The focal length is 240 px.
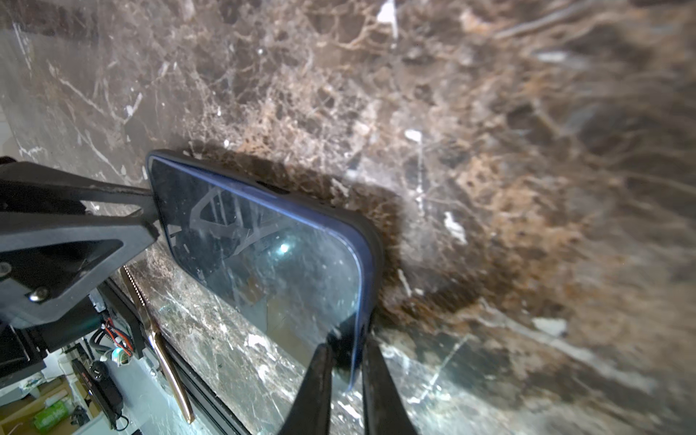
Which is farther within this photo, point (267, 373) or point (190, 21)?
point (267, 373)

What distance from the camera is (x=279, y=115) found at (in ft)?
0.316

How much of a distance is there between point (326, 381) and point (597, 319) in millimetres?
74

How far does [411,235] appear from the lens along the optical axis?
0.082 metres

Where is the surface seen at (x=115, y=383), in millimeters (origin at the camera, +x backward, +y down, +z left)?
(-567, 367, 545)

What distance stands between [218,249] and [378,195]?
84 millimetres

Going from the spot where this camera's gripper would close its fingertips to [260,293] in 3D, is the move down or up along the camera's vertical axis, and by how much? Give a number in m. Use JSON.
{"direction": "up", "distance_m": 0.018}

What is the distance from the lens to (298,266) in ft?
0.294

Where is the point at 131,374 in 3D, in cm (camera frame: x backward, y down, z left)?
(-41.9, 25.6, 37.4)

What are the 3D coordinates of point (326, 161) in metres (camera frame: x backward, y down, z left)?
(-0.091, -0.019, 0.008)

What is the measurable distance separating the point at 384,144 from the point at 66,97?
30.1 cm

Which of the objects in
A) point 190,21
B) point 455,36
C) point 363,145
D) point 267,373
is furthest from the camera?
point 267,373

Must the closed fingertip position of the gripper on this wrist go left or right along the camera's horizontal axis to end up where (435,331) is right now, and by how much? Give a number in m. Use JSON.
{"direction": "right", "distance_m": 0.032}

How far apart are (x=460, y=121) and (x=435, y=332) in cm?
6.7

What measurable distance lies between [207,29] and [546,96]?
0.411 ft

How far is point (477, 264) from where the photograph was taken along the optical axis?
0.073 metres

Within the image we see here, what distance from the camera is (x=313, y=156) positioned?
0.094 metres

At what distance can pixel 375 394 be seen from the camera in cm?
6.7

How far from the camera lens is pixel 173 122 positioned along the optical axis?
0.137 metres

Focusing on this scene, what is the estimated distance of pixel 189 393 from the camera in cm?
27.3

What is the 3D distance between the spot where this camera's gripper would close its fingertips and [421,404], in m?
0.040

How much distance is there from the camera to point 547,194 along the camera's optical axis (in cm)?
6.0

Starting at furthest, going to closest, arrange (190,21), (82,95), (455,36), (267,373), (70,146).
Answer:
1. (70,146)
2. (82,95)
3. (267,373)
4. (190,21)
5. (455,36)

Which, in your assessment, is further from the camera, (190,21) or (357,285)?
(190,21)

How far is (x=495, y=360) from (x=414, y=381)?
0.115 feet

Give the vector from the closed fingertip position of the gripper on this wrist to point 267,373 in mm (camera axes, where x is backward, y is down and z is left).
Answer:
(-70, 50, 54)
